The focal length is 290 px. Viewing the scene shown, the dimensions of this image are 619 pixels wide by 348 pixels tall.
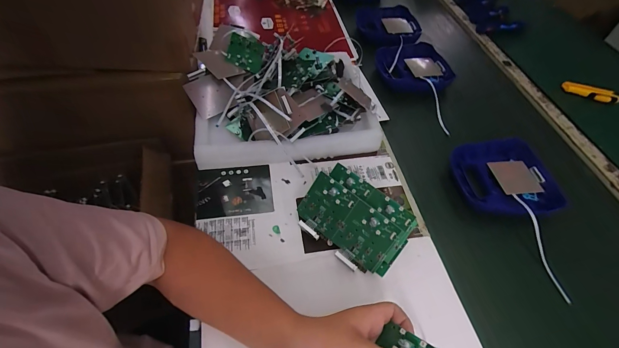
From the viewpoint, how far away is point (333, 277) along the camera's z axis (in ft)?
1.464

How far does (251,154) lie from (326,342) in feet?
1.113

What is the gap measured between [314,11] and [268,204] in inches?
26.82

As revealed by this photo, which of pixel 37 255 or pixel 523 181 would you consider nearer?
pixel 37 255

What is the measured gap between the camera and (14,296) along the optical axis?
0.211 meters

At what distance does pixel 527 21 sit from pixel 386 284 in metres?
0.914

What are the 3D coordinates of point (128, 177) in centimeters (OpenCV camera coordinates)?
(-43.8, 0.8, 71.3)

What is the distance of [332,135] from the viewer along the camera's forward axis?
559 mm

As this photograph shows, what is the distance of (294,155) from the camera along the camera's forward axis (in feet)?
1.818

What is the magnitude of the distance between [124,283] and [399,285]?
0.367 meters

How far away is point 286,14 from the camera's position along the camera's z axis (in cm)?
89.2

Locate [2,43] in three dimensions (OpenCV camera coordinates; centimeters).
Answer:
(-52.6, -22.4, 50.4)

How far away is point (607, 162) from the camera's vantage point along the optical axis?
0.610 meters

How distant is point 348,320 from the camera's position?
1.059 ft

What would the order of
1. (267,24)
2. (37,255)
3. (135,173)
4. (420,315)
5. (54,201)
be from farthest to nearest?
(267,24), (135,173), (420,315), (54,201), (37,255)

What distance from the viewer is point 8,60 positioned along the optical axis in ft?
1.696

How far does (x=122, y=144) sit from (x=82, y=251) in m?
0.421

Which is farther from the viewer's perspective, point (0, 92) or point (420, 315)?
point (0, 92)

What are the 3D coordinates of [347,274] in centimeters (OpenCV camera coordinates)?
(5.8, 15.2, 44.7)

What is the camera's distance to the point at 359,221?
0.438 m

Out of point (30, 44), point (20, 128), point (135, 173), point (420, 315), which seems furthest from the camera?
point (135, 173)

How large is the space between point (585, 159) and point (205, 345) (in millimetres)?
781

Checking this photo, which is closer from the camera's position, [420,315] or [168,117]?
[420,315]
